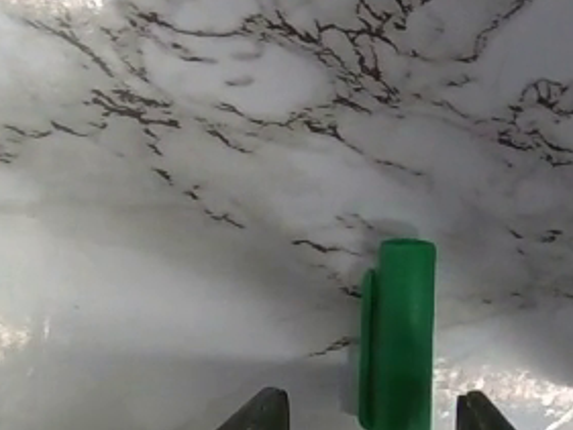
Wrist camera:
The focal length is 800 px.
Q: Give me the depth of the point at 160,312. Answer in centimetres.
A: Around 15.4 cm.
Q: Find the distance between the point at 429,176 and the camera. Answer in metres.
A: Around 0.159 m.
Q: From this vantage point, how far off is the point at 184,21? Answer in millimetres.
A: Around 149 mm.
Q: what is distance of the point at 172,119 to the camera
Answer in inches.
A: Around 5.9 in.
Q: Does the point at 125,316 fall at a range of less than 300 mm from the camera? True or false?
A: True.
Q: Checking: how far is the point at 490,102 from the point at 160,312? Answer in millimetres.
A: Around 76 mm.
